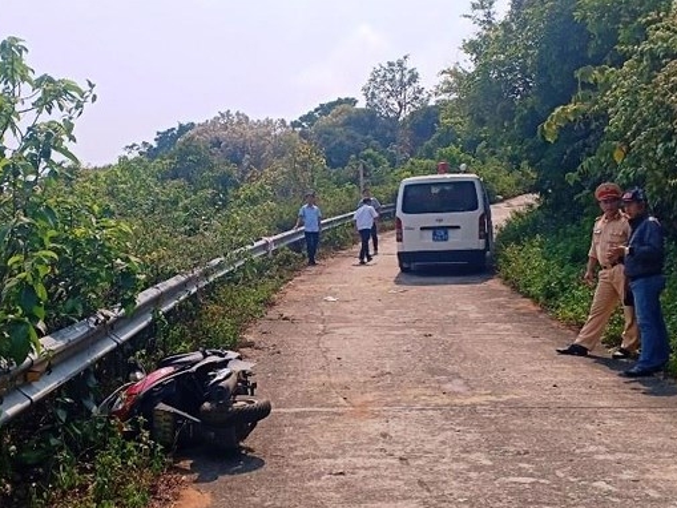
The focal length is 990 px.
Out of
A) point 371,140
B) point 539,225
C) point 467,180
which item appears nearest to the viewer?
point 467,180

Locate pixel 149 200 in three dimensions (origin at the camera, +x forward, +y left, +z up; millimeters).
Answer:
(12647, 2409, 687)

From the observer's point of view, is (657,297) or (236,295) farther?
(236,295)

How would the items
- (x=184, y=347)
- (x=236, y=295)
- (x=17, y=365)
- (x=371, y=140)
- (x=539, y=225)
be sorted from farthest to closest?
(x=371, y=140), (x=539, y=225), (x=236, y=295), (x=184, y=347), (x=17, y=365)

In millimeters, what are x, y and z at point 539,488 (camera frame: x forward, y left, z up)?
(5173, -1046, -1223)

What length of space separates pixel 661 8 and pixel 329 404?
8753 mm

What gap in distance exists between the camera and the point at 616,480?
529cm

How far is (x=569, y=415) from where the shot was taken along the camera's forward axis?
22.4ft

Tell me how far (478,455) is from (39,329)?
2602 millimetres

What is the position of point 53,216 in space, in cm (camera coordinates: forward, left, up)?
(501, 144, 19)

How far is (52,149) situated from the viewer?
5375mm

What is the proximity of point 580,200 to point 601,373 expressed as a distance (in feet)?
30.0

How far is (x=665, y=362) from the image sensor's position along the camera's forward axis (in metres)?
8.49

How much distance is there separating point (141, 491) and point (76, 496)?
35 centimetres

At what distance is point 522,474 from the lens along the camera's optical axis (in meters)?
5.43

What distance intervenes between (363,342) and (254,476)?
458cm

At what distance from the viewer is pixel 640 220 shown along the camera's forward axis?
9067 millimetres

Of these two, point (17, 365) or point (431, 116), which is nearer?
point (17, 365)

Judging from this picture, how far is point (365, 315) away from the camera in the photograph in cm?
1212

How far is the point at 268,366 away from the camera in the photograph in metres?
8.84

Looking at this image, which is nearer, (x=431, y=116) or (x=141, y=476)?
(x=141, y=476)

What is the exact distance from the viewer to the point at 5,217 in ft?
17.4

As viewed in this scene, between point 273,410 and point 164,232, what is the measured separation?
3889 millimetres
